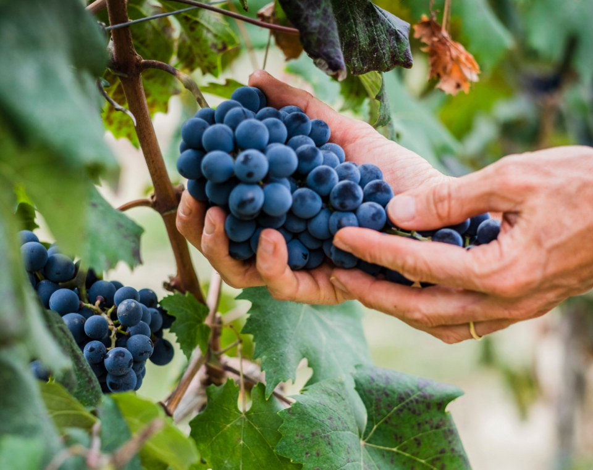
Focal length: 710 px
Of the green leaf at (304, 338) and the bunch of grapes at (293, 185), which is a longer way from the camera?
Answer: the green leaf
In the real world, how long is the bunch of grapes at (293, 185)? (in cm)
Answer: approximately 15.9 cm
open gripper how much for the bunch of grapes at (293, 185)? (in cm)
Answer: approximately 7.7 cm
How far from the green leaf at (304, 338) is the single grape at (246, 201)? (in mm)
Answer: approximately 177 mm
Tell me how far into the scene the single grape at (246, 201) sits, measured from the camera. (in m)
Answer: approximately 0.327 m
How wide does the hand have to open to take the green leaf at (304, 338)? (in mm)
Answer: approximately 86 mm
